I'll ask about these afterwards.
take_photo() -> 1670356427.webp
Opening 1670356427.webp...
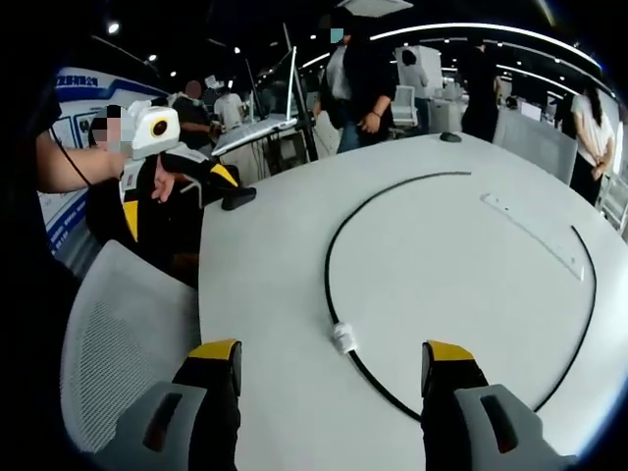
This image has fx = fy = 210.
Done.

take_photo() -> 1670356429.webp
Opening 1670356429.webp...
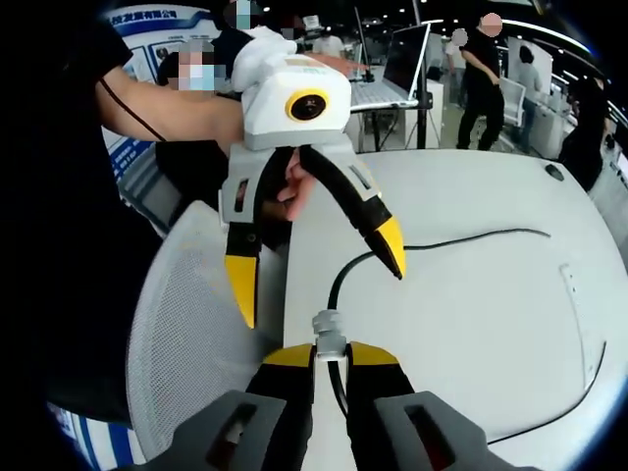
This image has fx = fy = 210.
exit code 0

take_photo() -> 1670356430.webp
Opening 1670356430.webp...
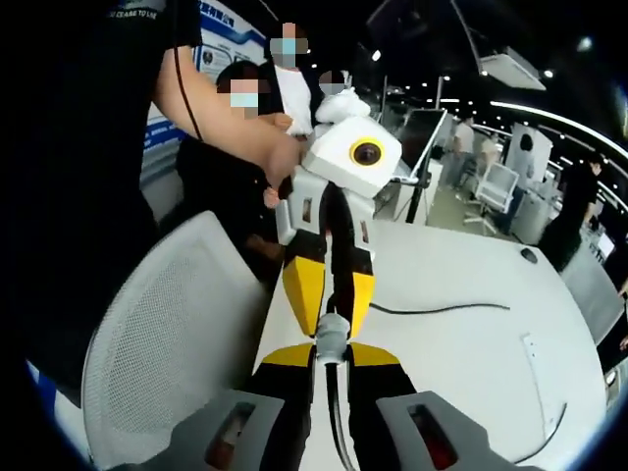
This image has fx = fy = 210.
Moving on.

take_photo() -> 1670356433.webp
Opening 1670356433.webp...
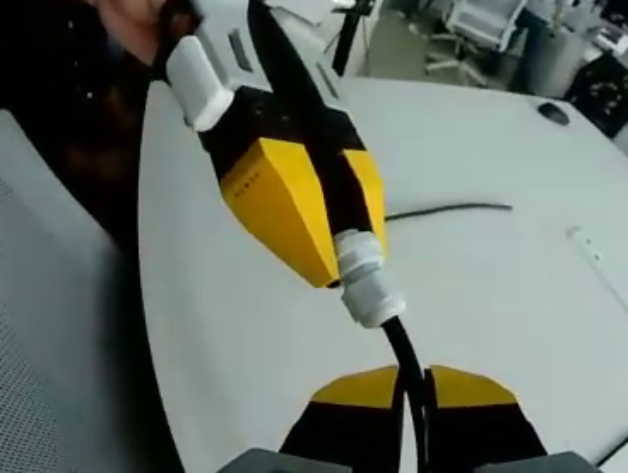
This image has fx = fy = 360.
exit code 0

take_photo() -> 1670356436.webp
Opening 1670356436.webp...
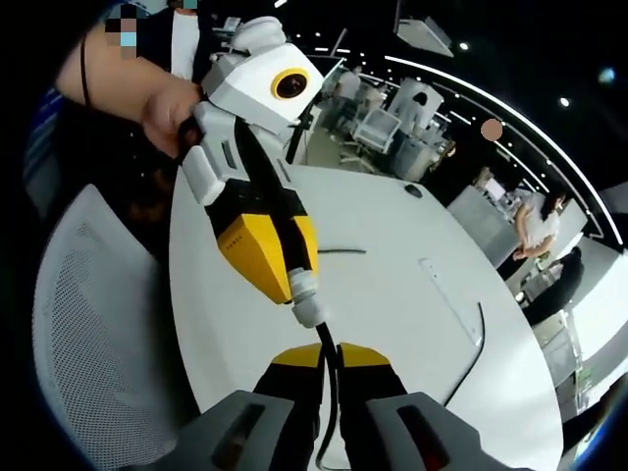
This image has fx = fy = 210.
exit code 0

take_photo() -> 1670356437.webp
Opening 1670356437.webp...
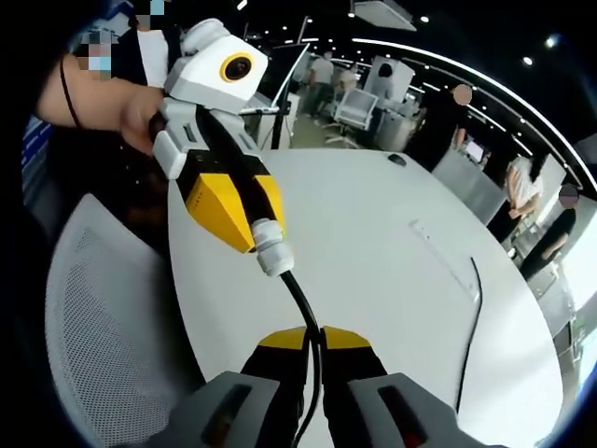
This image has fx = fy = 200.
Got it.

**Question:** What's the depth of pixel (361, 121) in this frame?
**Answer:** About 238.0 cm

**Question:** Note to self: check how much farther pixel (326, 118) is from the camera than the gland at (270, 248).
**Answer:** About 351.5 cm

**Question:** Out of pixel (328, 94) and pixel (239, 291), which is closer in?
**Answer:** Pixel (239, 291)

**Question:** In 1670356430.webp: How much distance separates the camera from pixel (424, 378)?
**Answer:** About 25.1 cm

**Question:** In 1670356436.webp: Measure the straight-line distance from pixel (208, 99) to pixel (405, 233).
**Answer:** About 62.0 cm

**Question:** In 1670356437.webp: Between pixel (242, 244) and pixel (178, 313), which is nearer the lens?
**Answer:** Pixel (242, 244)

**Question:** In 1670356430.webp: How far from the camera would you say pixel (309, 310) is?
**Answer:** About 11.9 cm

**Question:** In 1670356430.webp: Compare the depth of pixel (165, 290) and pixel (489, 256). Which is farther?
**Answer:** Pixel (489, 256)

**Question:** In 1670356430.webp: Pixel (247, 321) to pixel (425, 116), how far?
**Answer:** About 76.0 cm

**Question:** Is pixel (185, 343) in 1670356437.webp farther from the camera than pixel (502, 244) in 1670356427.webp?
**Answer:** No

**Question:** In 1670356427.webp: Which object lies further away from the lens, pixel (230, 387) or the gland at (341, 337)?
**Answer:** The gland at (341, 337)

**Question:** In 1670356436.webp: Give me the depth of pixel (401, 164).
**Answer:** About 322.7 cm

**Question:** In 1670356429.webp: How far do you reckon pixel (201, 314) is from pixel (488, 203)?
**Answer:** About 59.5 cm

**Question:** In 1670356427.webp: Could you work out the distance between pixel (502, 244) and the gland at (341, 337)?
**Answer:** About 30.4 cm

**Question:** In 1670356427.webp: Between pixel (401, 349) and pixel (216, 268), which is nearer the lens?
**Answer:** Pixel (401, 349)

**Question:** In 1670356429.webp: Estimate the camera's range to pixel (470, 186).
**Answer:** About 39.6 cm

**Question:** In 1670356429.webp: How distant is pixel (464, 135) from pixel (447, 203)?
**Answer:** About 261.5 cm

